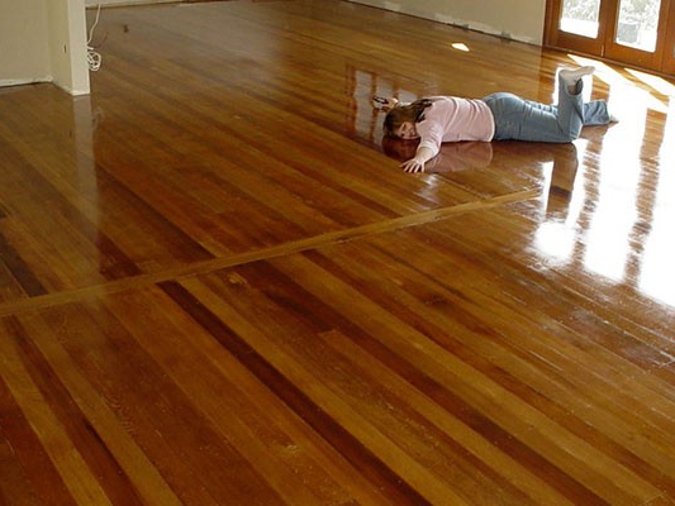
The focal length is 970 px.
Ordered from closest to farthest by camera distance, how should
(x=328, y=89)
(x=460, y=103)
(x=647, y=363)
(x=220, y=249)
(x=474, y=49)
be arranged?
(x=647, y=363) < (x=220, y=249) < (x=460, y=103) < (x=328, y=89) < (x=474, y=49)

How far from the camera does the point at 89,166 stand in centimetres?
475

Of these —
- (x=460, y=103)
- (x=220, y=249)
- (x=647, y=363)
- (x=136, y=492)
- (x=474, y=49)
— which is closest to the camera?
(x=136, y=492)

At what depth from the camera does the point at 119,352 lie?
307 centimetres

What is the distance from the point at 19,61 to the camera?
625cm

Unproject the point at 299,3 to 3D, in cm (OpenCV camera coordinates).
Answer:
(-38, -252, 978)

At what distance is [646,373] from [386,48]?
5.18 meters

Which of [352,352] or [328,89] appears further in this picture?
[328,89]

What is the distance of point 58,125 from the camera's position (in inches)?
213

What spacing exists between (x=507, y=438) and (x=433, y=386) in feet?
1.06

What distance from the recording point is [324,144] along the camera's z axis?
17.0 ft

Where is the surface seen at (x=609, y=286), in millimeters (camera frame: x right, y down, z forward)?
(1013, 125, 3600)

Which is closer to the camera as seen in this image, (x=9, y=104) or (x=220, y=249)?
(x=220, y=249)

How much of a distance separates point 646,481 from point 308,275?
5.05 ft

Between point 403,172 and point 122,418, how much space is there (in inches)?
95.5

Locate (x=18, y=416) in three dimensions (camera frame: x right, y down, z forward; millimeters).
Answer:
(-891, 458, 2718)

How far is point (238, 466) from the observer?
2.53m

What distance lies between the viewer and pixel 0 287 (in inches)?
137

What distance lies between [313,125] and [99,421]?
3094 millimetres

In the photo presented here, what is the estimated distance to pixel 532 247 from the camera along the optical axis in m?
3.94

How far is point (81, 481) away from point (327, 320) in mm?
1098

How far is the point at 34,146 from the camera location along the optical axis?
503 centimetres

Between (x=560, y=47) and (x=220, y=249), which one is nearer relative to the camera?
(x=220, y=249)
